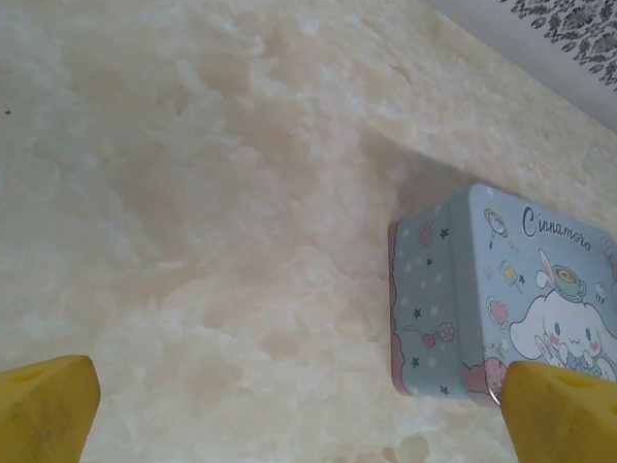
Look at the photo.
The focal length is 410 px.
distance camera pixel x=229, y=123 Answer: 26.0cm from the camera.
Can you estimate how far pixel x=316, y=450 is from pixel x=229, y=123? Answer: My estimate is 20.4cm.
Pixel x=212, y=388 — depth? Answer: It's 20.9cm away.
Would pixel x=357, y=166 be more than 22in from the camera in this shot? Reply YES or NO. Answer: NO.
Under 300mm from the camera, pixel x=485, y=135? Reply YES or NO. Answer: NO.
